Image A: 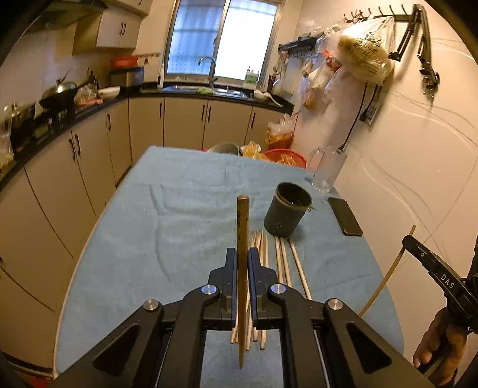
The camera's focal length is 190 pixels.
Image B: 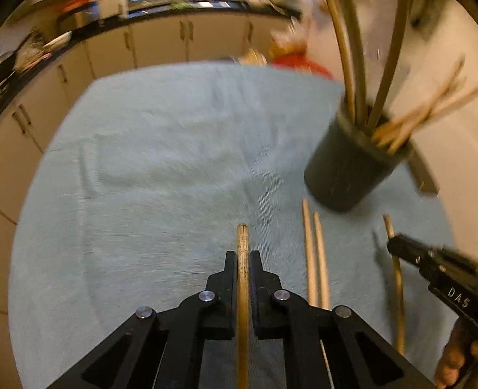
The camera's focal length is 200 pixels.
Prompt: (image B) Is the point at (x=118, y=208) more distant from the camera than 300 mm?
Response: no

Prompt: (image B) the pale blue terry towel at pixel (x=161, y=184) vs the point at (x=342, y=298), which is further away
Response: The pale blue terry towel at pixel (x=161, y=184) is further away.

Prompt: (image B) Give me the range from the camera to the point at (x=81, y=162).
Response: Around 190 mm.

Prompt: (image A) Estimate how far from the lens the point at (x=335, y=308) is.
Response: The camera is 57 mm from the point at (x=335, y=308).

